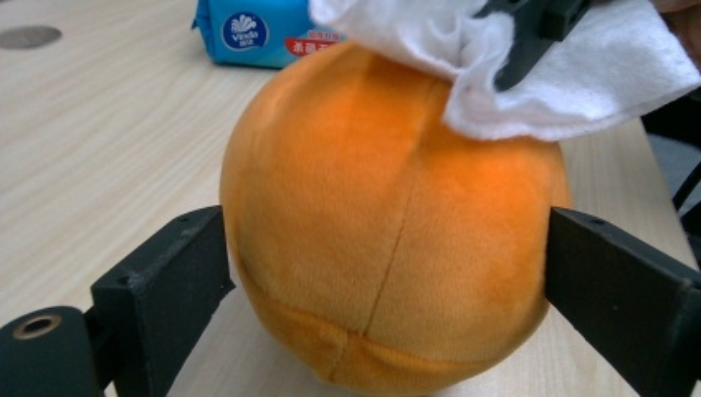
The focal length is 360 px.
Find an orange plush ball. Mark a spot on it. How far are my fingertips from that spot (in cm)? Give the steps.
Where the fingertips would meet: at (383, 219), depth ≈ 11.2 cm
Orange plush ball: at (386, 210), depth ≈ 7.1 cm
Forward = object depth − fingertip depth = 7.1 − 11.2 = -4.1 cm
Right of the fingertips ≈ -0.3 cm
Down from the fingertips ≈ -0.4 cm
Straight-line distance = √(forward² + right² + down²) = √((-4.1)² + (-0.3)² + (-0.4)²) = 4.1 cm
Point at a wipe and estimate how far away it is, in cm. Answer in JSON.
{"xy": [619, 70], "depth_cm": 8.6}
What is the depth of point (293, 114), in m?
0.079
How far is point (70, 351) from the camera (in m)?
0.051
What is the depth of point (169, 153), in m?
0.221
